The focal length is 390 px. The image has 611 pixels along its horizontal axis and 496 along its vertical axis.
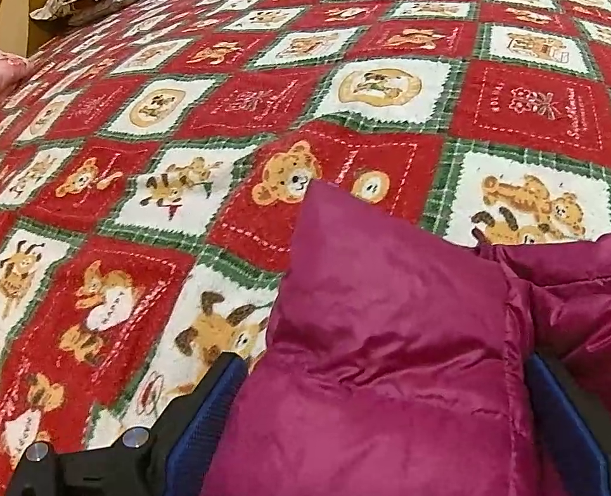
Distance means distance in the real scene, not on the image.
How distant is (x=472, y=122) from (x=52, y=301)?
0.734 ft

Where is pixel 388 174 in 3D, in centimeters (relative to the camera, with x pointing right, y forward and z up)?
(3.4, 15.8, 3.1)

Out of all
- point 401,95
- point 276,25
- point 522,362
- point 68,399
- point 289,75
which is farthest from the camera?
point 276,25

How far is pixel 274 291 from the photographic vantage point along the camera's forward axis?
136 millimetres

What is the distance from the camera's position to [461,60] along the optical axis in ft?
0.698

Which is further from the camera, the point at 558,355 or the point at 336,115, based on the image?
the point at 336,115

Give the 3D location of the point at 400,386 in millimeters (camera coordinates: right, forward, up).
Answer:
(21, 85, -32)

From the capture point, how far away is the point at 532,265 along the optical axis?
0.321ft

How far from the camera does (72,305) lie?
159 millimetres

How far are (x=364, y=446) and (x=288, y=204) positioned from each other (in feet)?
0.345

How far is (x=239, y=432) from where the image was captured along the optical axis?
0.085 meters

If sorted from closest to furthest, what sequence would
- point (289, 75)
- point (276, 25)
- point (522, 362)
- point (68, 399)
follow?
point (522, 362) < point (68, 399) < point (289, 75) < point (276, 25)

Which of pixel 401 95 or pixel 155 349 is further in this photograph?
pixel 401 95

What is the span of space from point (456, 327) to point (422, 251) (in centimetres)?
2.2

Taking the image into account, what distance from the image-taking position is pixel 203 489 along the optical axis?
7.5 cm

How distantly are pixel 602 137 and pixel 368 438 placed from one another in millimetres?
178

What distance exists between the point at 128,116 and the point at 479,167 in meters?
0.252

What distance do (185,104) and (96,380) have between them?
197 millimetres

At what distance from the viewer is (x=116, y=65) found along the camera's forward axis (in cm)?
36.8

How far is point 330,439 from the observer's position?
0.254ft

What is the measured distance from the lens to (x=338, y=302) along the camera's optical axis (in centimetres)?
9.4

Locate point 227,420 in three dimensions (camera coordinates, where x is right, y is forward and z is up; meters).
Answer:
(-0.021, 0.090, -0.043)

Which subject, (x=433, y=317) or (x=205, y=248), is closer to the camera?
(x=433, y=317)
